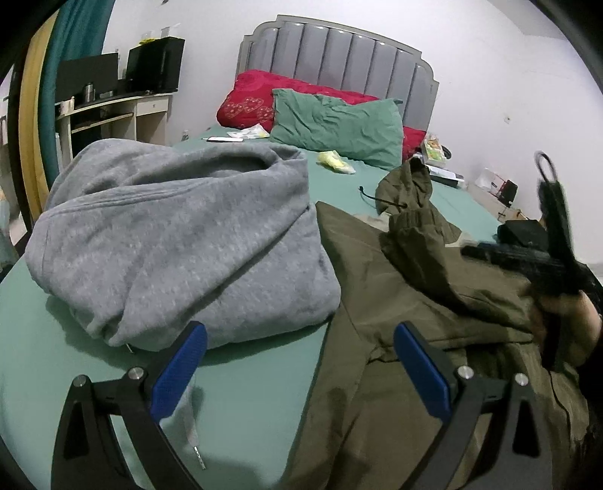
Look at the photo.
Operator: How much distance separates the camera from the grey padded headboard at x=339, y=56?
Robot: From the lens, the grey padded headboard at x=339, y=56 is about 1124mm away.
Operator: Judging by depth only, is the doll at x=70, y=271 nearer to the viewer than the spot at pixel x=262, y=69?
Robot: I don't see the doll anywhere in the frame.
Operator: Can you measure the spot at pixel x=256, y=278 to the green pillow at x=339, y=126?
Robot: A string stretched from the spot at pixel x=256, y=278 to the green pillow at x=339, y=126 would measure 943mm.
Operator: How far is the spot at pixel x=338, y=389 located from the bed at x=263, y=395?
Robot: From the spot at pixel x=338, y=389 to the bed at x=263, y=395 it is 63mm.
